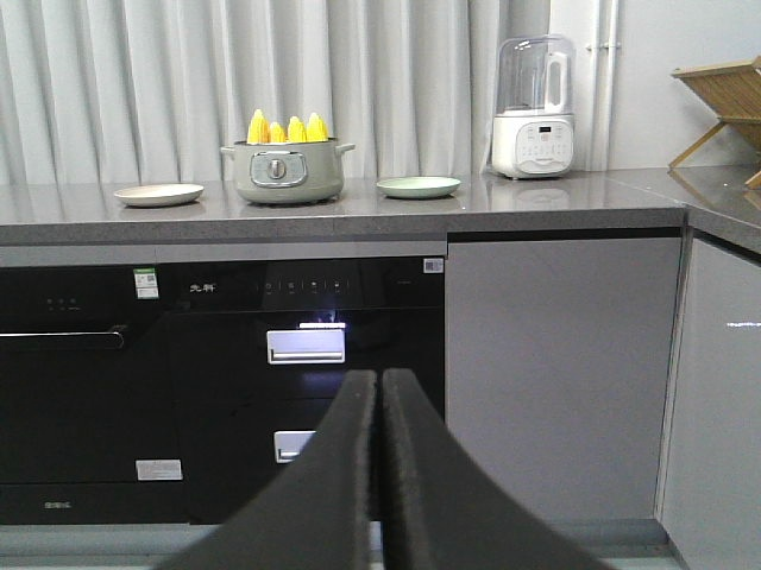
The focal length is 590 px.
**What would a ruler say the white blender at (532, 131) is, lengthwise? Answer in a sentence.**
Along its longest axis, the white blender at (532, 131) measures 0.37 metres.

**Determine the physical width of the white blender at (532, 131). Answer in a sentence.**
The real-world width of the white blender at (532, 131) is close to 0.22 metres.

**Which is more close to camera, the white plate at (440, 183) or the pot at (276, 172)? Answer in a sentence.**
Of the pot at (276, 172) and the white plate at (440, 183), the one nearer the lens is the pot.

